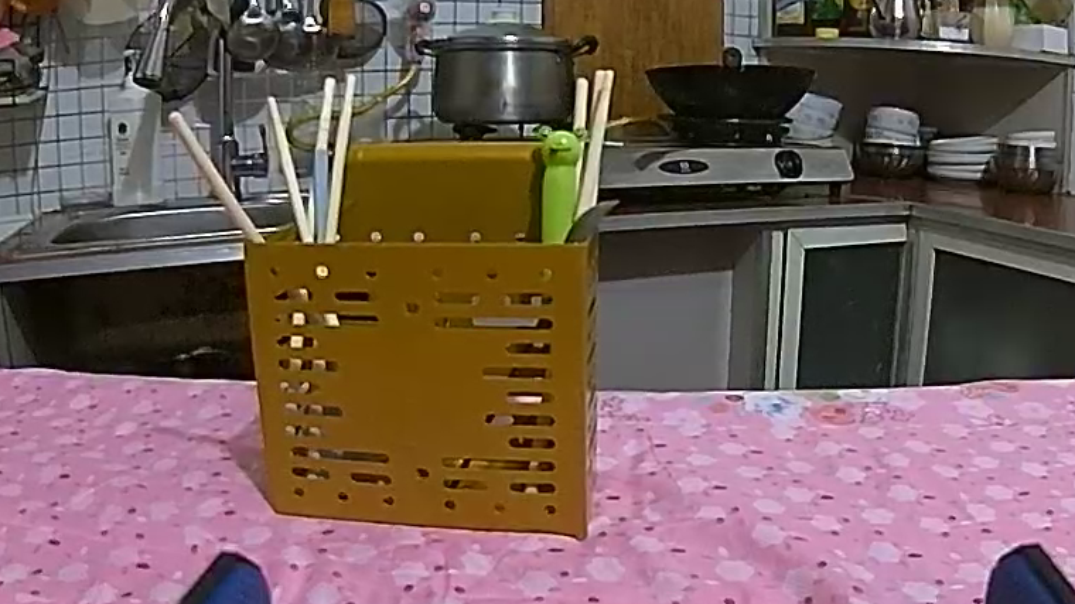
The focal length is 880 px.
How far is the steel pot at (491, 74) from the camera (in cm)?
145.2
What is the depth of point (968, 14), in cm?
178.1
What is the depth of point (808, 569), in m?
0.339
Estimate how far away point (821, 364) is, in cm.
151.2
